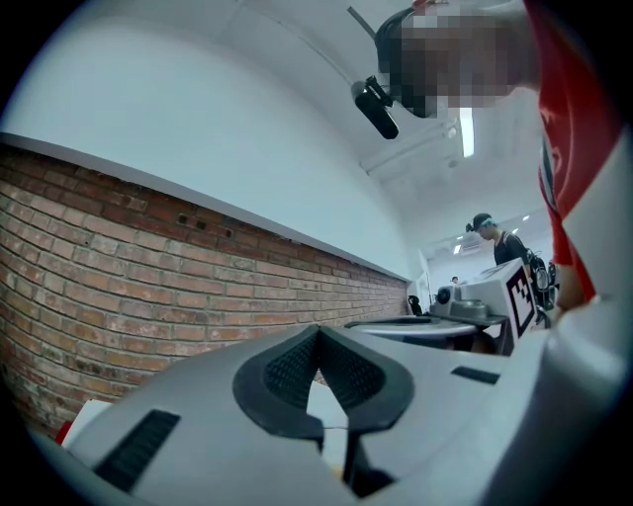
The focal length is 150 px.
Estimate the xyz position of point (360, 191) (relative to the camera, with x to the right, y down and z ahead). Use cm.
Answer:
(49.3, -70.2, 157.4)

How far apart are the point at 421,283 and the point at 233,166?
3873 millimetres

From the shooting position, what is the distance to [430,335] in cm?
7.8

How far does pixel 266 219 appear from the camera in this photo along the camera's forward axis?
0.620 m

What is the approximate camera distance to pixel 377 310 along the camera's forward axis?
150.0 cm

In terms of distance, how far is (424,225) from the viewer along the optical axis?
298.5 cm

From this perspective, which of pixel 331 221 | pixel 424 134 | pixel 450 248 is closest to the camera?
pixel 331 221

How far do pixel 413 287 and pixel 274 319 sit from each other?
9.728 feet

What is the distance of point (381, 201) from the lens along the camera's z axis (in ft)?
7.142

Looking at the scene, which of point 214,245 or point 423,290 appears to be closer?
point 214,245

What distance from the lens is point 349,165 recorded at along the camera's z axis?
157.1 cm

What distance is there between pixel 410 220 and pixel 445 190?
1161 millimetres

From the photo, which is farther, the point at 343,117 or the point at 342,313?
the point at 343,117

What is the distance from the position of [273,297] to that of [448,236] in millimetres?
3663

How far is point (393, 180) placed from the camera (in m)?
2.582

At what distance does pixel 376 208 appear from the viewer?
6.089ft

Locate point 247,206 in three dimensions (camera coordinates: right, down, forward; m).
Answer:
(-0.276, -0.191, 0.555)

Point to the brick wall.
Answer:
(148, 288)
